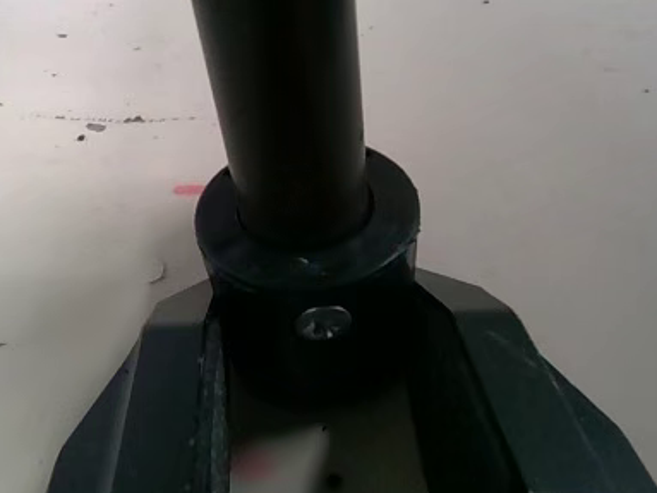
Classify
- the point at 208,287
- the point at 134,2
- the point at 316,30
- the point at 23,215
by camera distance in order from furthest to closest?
1. the point at 134,2
2. the point at 23,215
3. the point at 208,287
4. the point at 316,30

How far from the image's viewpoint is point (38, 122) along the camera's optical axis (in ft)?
0.440

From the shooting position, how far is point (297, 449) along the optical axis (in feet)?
0.303

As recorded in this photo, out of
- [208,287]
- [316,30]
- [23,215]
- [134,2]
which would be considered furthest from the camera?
[134,2]

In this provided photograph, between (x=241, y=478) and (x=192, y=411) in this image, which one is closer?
(x=192, y=411)

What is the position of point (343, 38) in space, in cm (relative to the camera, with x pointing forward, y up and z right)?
(6.6, 2.0, 0.1)

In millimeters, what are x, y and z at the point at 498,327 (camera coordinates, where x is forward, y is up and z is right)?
(75, -9, 18)

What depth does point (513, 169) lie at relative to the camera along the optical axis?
12.7 cm

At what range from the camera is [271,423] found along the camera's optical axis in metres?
0.094

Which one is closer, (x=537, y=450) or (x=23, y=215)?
(x=537, y=450)

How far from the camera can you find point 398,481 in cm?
9.0

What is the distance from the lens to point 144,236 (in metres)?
0.115

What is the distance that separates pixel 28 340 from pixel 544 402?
7.5 centimetres

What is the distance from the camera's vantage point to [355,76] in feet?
0.233

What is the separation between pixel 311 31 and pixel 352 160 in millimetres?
17

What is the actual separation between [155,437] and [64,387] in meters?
0.042

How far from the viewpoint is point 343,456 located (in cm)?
9.2

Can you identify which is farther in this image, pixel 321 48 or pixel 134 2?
pixel 134 2

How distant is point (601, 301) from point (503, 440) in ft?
0.173

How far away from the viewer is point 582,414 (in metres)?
0.068

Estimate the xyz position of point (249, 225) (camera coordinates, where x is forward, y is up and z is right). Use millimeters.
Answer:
(79, 2, -9)
